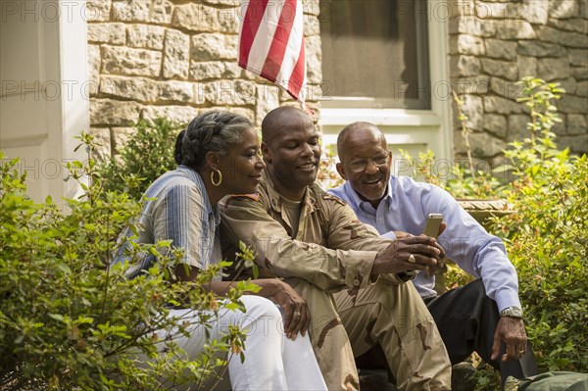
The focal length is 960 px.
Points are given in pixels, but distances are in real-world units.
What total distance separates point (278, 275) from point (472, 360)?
59.8 inches

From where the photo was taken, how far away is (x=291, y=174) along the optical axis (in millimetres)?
3977

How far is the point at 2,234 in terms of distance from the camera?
8.91 ft

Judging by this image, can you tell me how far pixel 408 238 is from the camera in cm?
358

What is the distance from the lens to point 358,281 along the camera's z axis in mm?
3561

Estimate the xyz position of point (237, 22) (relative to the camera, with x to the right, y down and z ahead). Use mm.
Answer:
(-389, -1199, 6609)

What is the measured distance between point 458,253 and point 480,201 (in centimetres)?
121

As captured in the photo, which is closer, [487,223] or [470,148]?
[487,223]

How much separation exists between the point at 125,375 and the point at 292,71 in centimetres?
306

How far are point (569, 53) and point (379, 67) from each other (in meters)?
1.88

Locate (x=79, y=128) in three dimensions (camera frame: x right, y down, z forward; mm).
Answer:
(-1321, -411, 5902)

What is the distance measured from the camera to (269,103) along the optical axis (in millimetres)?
6688

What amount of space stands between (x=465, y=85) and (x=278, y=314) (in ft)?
16.3

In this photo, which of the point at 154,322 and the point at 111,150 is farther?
the point at 111,150

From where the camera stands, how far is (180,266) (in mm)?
3432

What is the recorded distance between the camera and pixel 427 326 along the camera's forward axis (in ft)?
12.1

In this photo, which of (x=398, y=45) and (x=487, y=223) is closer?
(x=487, y=223)

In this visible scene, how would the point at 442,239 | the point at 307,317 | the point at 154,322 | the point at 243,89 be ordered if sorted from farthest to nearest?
1. the point at 243,89
2. the point at 442,239
3. the point at 307,317
4. the point at 154,322

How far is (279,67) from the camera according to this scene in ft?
18.5

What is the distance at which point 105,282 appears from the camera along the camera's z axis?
2812 mm

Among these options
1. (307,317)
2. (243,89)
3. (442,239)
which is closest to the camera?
(307,317)

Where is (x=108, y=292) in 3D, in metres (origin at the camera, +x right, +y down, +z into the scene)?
(-0.54, 0.28, 2.80)

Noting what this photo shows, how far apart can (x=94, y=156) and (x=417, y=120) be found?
2915 millimetres
